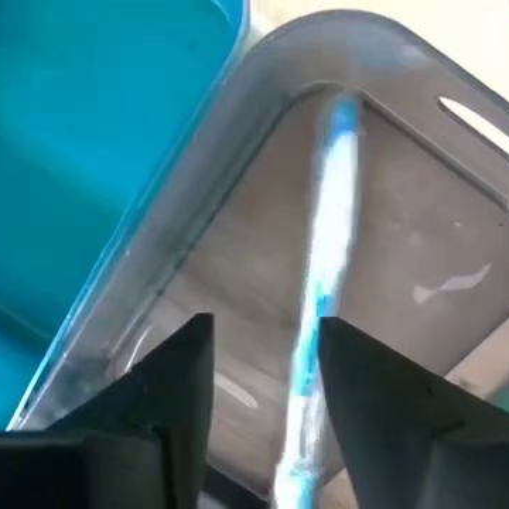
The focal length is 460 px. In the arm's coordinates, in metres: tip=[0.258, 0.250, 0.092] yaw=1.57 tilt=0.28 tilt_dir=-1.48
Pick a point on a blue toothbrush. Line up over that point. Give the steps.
Blue toothbrush: at (325, 248)
Spot straight below the gripper: (320, 237)
Offset right in the picture ≈ 0.003 m
Offset up in the picture ≈ -0.004 m
Picture right, in the arm's axes = (cos(yaw), sin(yaw)) = (cos(1.57), sin(1.57)) = (0.001, 1.000)
Picture up, in the arm's axes = (-sin(yaw), cos(yaw)) = (-1.000, 0.001)
Move = offset right × picture right + offset up × picture up = 0.003 × (0.001, 1.000) + (-0.004) × (-1.000, 0.001) = (0.004, 0.003) m
Goal = tip + move = (0.258, 0.250) + (0.004, 0.003) = (0.262, 0.253) m
Distance to move = √(0.004² + 0.003²) = 0.005 m
Lined up already (within 0.02 m)? 0.005 < 0.02, so yes
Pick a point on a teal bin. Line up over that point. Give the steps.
Teal bin: at (23, 142)
Spot straight below the gripper: (320, 237)
Offset right in the picture ≈ -0.123 m
Offset up in the picture ≈ 0.035 m
Picture right, in the arm's axes = (cos(yaw), sin(yaw)) = (cos(1.57), sin(1.57)) = (0.001, 1.000)
Picture up, in the arm's axes = (-sin(yaw), cos(yaw)) = (-1.000, 0.001)
Move = offset right × picture right + offset up × picture up = -0.123 × (0.001, 1.000) + 0.035 × (-1.000, 0.001) = (-0.035, -0.123) m
Goal = tip + move = (0.258, 0.250) + (-0.035, -0.123) = (0.223, 0.127) m
Distance to move = √((-0.035)² + (-0.123)²) = 0.128 m
Lined up already (within 0.02 m)? 0.128 ≥ 0.02, so no
